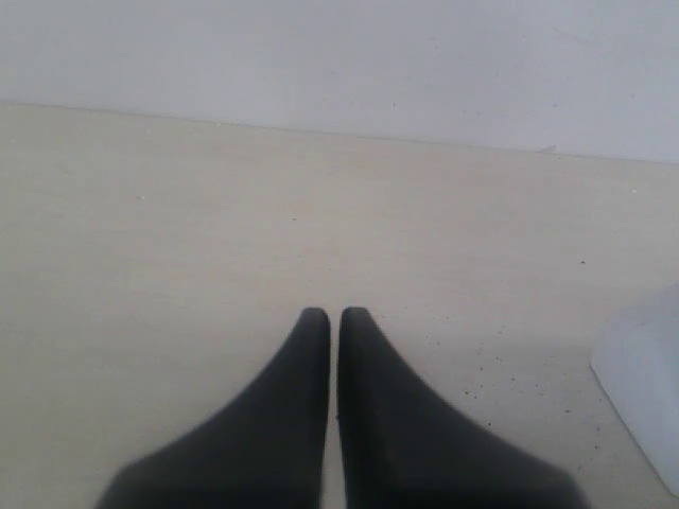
Q1. From this vantage point, how far off is point x=163, y=62? Tell me briefly.
A1. From the viewpoint of this photo, point x=163, y=62 is 602 mm away.

Q2. What is the distance between the camera and point x=578, y=326? Tell me briefly.
A2. From the viewpoint of this photo, point x=578, y=326 is 424 mm away.

Q3. Depth reading at point x=427, y=257? Tell me briefly.
A3. Point x=427, y=257 appears at a camera distance of 478 mm.

Q4. What distance is there between point x=577, y=323 and point x=427, y=257? Tell me briefly.
A4. In the real scene, point x=577, y=323 and point x=427, y=257 are separated by 134 mm, point to point.

Q5. Depth reading at point x=347, y=190? Tell me briefly.
A5. From the viewpoint of this photo, point x=347, y=190 is 562 mm away.

